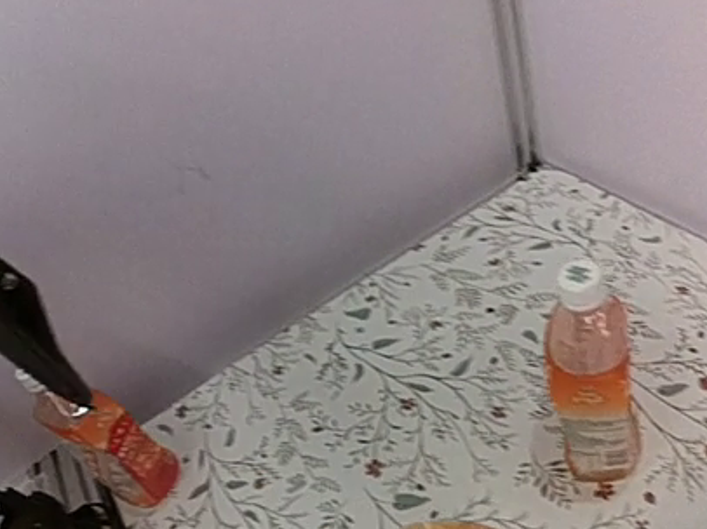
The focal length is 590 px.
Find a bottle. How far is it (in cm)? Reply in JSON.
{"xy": [585, 331], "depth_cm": 38.1}
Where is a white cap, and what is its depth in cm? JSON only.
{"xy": [582, 287], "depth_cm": 36.4}
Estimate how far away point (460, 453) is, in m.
0.526
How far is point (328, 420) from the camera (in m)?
0.584
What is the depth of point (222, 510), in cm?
53.0
